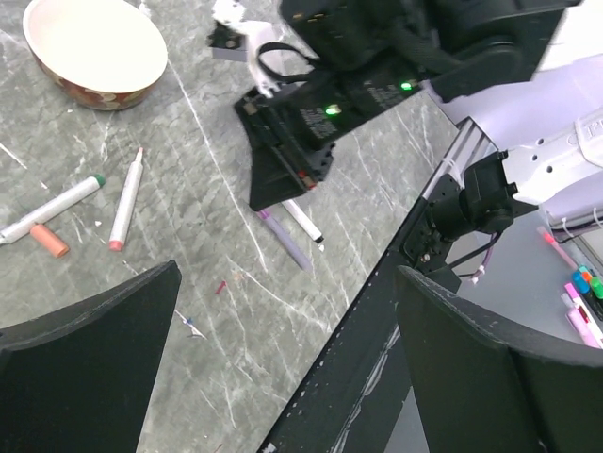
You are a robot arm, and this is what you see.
Is the white-barrelled pen at (292, 207) sitting left or right of the pink cap at (116, 245) in the photo? Right.
Should the pink cap at (116, 245) go down or up in the frame in order to reach the white pen at (135, 174)? Up.
Please say whether the white pen at (135, 174) appears left or right of the white-barrelled pen at (292, 207) in the photo. Left.
If we drive the gripper forward 340 millimetres, do the fingertips go past the point where they'd be even with the white pen at (135, 174)? Yes.
